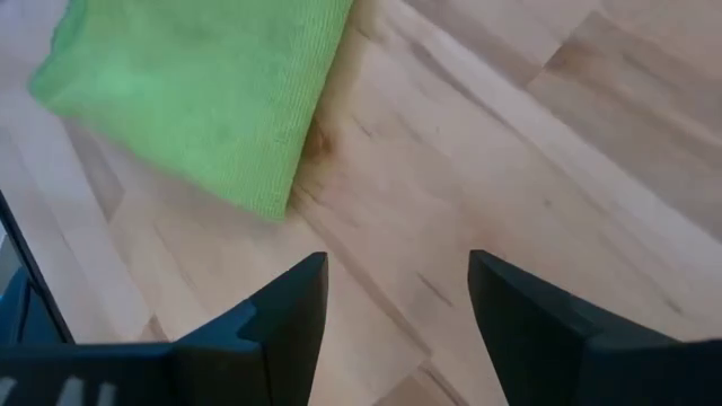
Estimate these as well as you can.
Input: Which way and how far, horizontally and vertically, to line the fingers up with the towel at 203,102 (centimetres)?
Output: About 9.2 cm to the left and 3.9 cm up.
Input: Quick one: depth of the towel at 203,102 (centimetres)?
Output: About 18.3 cm.
